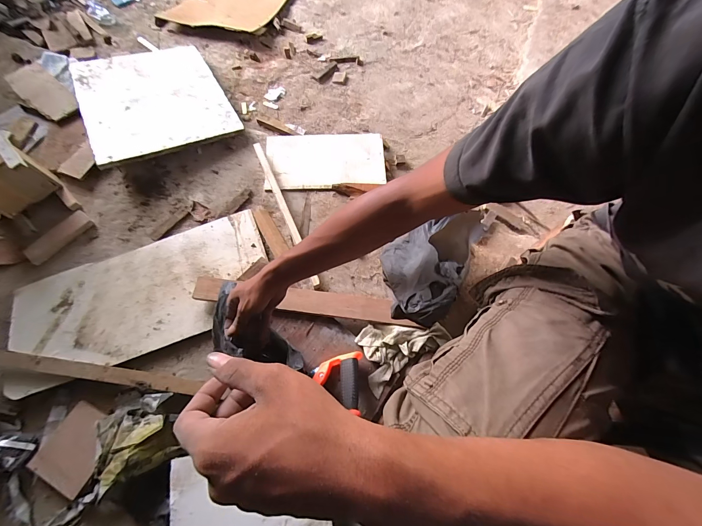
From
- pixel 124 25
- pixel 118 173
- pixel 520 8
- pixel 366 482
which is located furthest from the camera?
pixel 520 8

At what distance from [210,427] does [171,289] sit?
620 mm

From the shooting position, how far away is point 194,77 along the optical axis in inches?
37.26

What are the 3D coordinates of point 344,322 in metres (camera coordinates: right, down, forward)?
(-0.014, 0.128, 0.676)

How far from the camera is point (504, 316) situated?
0.298 metres

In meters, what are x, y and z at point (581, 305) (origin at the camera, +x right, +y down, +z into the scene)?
(0.212, 0.039, 0.289)

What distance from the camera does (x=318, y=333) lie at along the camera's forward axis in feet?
2.191

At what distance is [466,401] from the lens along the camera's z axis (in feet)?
0.780

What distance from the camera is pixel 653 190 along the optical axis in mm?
200

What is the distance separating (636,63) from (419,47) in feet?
4.083

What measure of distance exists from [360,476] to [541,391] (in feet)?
0.517

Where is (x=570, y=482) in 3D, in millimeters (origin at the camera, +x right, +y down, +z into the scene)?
(114, 114, 164)

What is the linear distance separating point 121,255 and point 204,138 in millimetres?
368

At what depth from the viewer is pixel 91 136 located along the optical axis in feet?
2.617

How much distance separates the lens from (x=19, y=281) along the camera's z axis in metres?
0.715

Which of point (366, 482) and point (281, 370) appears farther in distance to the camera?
point (281, 370)

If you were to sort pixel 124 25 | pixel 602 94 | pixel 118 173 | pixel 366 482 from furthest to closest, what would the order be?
pixel 124 25
pixel 118 173
pixel 602 94
pixel 366 482

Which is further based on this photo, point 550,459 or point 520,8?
point 520,8

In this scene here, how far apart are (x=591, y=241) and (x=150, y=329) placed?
2.615 ft

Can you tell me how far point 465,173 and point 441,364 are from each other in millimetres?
175

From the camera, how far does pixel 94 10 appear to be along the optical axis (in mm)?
1143

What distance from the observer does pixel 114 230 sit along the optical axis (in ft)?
2.549
